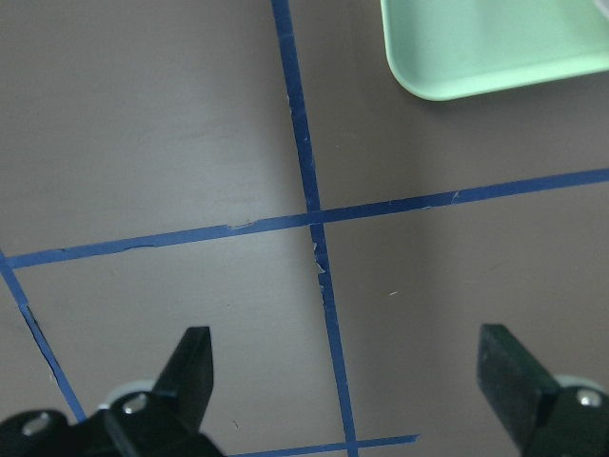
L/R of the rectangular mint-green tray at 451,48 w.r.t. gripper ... right
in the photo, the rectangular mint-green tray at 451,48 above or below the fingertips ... above
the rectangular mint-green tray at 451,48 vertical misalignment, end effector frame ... 12.1cm up
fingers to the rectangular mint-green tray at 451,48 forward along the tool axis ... 14.0cm
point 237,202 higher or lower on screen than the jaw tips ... higher
